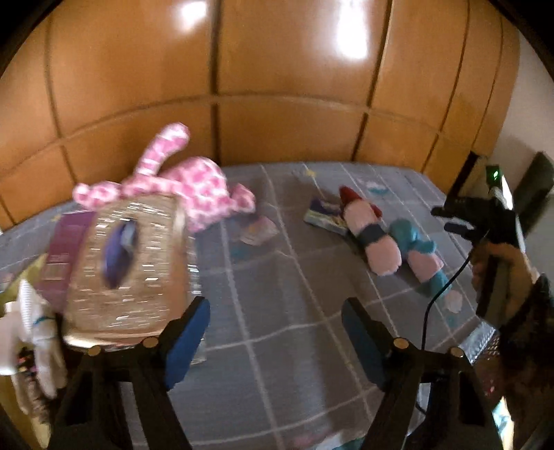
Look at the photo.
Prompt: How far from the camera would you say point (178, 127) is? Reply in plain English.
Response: The depth is 0.244 m.

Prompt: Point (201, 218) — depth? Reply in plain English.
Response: The depth is 0.259 m.

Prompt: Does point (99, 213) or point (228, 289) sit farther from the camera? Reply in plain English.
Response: That would be point (228, 289).

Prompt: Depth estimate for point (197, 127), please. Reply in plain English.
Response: It's roughly 0.387 m from the lens.

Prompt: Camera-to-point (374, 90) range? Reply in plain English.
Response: About 0.406 m.

